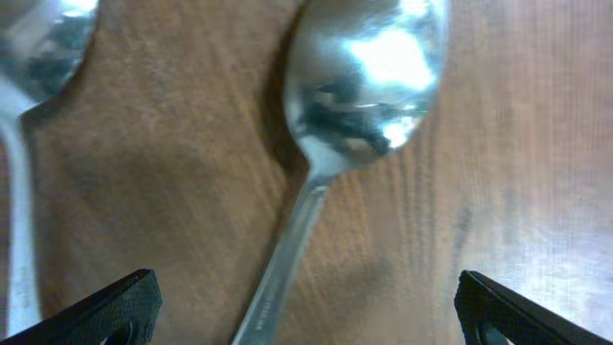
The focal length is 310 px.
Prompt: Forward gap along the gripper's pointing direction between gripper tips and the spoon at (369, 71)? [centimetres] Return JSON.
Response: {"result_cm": 1.9}

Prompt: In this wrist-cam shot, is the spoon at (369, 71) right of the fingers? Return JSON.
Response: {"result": true}

